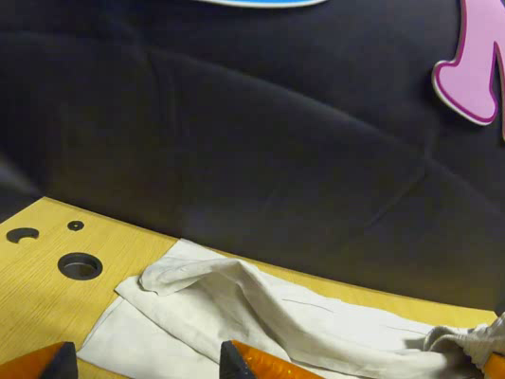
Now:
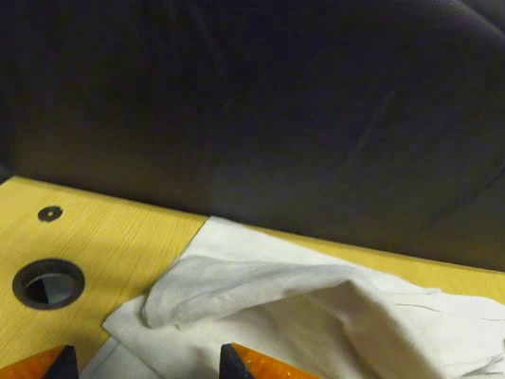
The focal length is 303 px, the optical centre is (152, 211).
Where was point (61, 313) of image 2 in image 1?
[88, 283]
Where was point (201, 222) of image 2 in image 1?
[174, 241]
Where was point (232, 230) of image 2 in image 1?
[195, 247]
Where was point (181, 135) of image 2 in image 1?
[168, 188]
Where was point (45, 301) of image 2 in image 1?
[79, 274]
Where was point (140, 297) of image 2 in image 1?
[137, 275]
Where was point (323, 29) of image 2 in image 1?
[252, 141]
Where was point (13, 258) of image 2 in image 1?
[54, 250]
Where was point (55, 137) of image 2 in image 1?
[91, 178]
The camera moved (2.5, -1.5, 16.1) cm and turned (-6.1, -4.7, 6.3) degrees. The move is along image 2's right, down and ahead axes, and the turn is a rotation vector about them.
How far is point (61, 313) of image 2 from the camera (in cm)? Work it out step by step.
Same point in image 1: (88, 283)
Lens distortion: too large to triangulate
Estimated depth ~ 19.0 cm
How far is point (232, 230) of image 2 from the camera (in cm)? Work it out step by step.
Same point in image 1: (195, 247)
Lens distortion: too large to triangulate
Estimated depth ~ 26.3 cm
